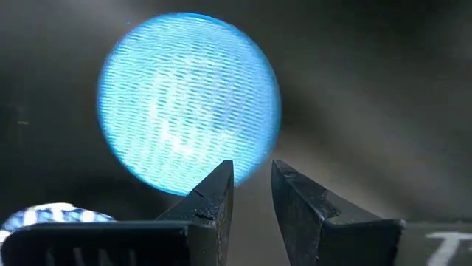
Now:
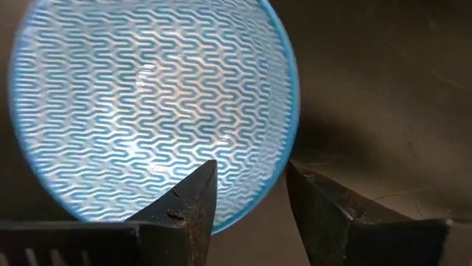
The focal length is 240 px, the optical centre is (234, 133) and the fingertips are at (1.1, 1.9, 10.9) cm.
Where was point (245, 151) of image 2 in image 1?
[244, 144]
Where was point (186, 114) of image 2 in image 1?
[203, 113]
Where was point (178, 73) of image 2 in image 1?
[200, 84]
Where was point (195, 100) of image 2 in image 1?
[210, 104]
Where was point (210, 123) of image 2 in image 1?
[220, 121]
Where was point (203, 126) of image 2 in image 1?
[215, 123]
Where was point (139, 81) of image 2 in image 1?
[173, 87]
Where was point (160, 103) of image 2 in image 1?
[186, 104]
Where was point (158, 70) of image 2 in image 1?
[186, 81]
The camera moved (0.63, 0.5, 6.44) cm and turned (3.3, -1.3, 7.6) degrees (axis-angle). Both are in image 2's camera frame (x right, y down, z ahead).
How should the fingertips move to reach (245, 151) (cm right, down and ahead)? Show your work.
Match in image 1: (244, 144)
Lens distortion: small
With the camera's turn undone = (244, 144) rotated by (-3.3, 1.3, -7.6) degrees = (252, 156)
Parallax in x = 252 - 245 = 7 px, too small to triangulate
Estimated depth ≈ 13.1 cm
Right of the camera = (x - centre x) × depth / focal length = (245 - 234) × 13.1 / 240 = 0.6 cm
Down from the camera = (y - centre y) × depth / focal length = (151 - 133) × 13.1 / 240 = 1.0 cm
From the fingertips = (right, down, depth) - fingertips = (0.6, 1.0, 13.1) - (1.1, 1.9, 10.9) = (-0.5, -0.9, 2.2) cm
If I closed now, would that point be between the fingertips? no
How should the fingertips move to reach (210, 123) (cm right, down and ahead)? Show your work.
Match in image 1: (220, 121)
Lens distortion: small
With the camera's turn undone = (220, 121) rotated by (-3.3, 1.3, -7.6) degrees = (225, 136)
Parallax in x = 225 - 210 = 15 px
Pixels from centre = 225 - 234 = -9 px
Depth = (focal length × move right - pixels from centre × move ahead) / parallax = (240 × 0.63 - (-9) × 6.44) / 15 = (151.2 - (-57.96)) / 15 = 209.16 / 15 = 13.9 cm
Right of the camera = (x - centre x) × depth / focal length = (210 - 234) × 13.9 / 240 = -1.4 cm
Down from the camera = (y - centre y) × depth / focal length = (123 - 133) × 13.9 / 240 = -0.6 cm
From the fingertips = (right, down, depth) - fingertips = (-1.4, -0.6, 13.9) - (1.1, 1.9, 10.9) = (-2.5, -2.5, 3.0) cm
If I closed now, would that point be between the fingertips? no
